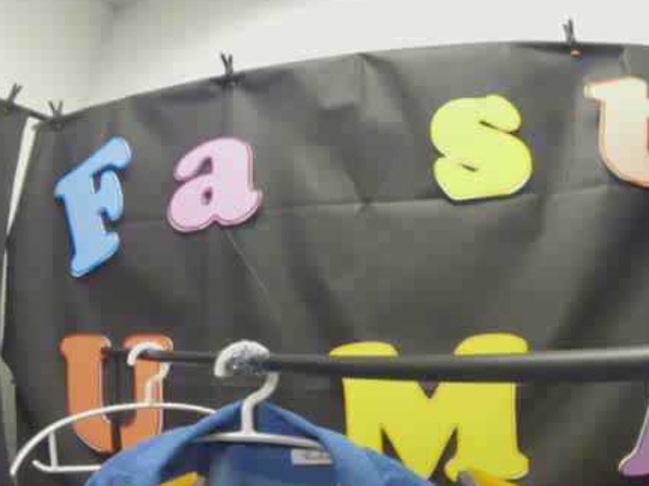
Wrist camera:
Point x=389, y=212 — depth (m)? 0.916 m
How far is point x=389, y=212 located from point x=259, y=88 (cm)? 45.9 cm
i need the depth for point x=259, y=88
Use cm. 105.7 cm
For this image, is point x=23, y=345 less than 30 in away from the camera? no
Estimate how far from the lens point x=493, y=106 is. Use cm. 95.2 cm
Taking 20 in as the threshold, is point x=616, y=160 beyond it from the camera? yes
